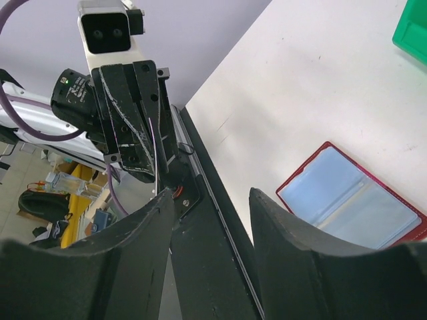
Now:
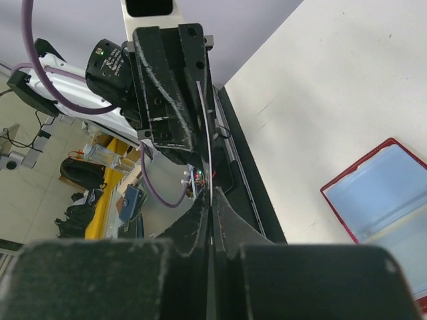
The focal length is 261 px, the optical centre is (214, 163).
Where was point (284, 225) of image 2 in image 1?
[248, 227]
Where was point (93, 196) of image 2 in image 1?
[57, 228]
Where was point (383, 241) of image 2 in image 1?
[329, 227]
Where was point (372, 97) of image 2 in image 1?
[310, 108]
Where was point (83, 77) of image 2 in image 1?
[46, 104]
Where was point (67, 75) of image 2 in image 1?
[28, 103]
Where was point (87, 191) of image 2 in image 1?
[50, 223]
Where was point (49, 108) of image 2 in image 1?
[9, 136]
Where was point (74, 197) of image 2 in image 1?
[36, 231]
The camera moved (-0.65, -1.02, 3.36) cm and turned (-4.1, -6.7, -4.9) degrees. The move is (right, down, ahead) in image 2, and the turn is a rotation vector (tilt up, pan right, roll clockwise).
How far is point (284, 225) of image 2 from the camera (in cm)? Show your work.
Same point in image 1: (248, 227)
Lens distortion: small
Corrected for the turn = (248, 227) rotated by (4.1, 6.7, 4.9) degrees = (274, 213)
Disparity in y = 213 - 225 = -12 px
Pixels from centre = 213 - 163 = 50 px
Depth = (focal length · move down - pixels from centre · move ahead) / disparity = (261 · (-1.02) - 50 · 3.36) / (-12) = (-266.22 - 168) / (-12) = -434.22 / (-12) = 36.2 cm
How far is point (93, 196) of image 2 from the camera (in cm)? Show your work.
Same point in image 1: (57, 228)
Lens distortion: small
Corrected for the turn = (57, 228) rotated by (4.1, 6.7, 4.9) degrees = (94, 194)
Disparity in y = 194 - 196 = -2 px, too small to triangulate
Estimated depth ≈ 251.2 cm
